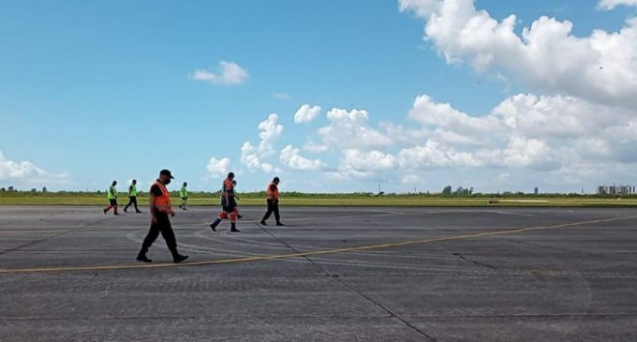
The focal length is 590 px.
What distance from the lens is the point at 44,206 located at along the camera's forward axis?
38906 mm

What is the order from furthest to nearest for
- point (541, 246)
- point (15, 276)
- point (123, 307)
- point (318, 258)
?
point (541, 246) > point (318, 258) > point (15, 276) > point (123, 307)

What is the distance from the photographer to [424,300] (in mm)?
7727

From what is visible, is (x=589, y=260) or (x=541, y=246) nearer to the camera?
(x=589, y=260)

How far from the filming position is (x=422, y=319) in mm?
6617

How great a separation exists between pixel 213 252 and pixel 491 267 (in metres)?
5.79

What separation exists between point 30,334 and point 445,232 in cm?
1473

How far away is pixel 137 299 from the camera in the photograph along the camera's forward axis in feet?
24.7

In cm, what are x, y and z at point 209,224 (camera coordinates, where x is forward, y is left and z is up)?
(2194, 403, -197)

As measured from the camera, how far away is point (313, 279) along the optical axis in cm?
925

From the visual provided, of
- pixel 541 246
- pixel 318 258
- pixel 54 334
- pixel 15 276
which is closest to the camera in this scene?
pixel 54 334

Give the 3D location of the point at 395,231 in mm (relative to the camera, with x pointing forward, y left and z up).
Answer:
(19000, -2471, -1946)

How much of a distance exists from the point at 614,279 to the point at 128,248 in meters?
9.83

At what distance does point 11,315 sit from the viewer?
657 centimetres

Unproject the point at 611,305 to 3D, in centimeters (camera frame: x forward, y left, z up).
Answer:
(757, -373, -172)

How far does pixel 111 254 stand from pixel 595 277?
9.20 meters

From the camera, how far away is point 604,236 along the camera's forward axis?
18.3m

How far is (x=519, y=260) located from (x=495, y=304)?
4.85 meters

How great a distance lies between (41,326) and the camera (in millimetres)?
6078

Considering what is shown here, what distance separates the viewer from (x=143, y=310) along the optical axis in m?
6.86

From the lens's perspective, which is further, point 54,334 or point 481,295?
point 481,295

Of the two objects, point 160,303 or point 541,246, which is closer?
point 160,303

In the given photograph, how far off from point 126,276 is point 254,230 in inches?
381
